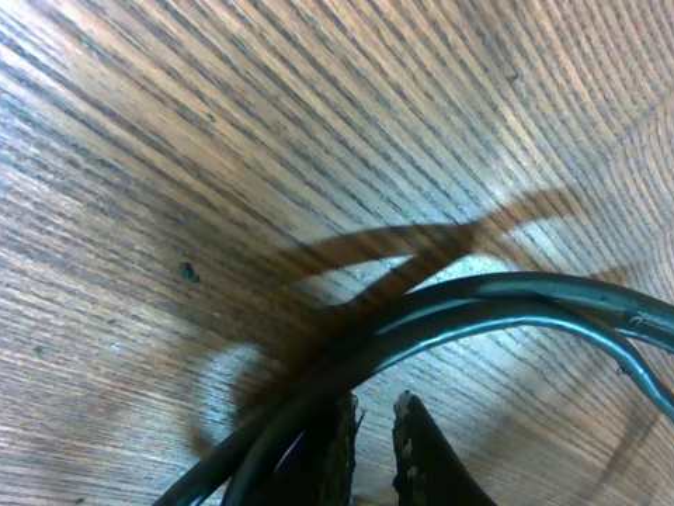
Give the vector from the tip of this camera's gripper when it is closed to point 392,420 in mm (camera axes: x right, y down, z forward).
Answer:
(6, 9, 20)

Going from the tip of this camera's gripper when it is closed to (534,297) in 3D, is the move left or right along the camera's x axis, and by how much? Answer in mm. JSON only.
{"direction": "right", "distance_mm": 35}

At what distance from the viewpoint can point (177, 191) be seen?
7.0 cm

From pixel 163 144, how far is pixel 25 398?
50 millimetres

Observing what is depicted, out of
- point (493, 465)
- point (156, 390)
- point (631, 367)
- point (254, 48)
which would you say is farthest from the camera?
point (493, 465)

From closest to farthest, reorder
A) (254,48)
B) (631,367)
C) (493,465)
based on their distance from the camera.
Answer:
(254,48)
(631,367)
(493,465)

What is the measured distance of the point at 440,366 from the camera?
109 mm

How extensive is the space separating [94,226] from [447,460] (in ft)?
0.200

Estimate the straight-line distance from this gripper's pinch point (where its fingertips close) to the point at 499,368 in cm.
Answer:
4.2

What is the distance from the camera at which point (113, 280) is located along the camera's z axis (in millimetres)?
74

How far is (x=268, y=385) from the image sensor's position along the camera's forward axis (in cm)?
9.5

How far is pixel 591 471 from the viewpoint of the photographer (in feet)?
0.570

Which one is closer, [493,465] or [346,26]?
[346,26]

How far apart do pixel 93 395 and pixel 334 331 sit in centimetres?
4.4

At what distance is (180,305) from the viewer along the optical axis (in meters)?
0.080

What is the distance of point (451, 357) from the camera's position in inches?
4.28

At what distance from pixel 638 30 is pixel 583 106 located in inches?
0.64

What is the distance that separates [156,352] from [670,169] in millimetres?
119

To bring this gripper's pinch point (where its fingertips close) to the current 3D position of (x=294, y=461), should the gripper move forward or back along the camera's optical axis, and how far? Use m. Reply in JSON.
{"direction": "back", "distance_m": 0.030}

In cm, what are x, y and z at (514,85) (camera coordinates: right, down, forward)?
(3.2, -3.0, 7.8)

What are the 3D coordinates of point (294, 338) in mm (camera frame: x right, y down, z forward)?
(-8, 17, 91)

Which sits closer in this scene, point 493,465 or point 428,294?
point 428,294

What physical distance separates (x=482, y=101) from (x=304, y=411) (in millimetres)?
65

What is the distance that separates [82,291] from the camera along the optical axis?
0.073 meters

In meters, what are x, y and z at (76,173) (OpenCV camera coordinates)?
(-0.035, -0.011, 0.065)

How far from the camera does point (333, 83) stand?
6.9cm

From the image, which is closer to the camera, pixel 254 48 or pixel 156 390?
pixel 254 48
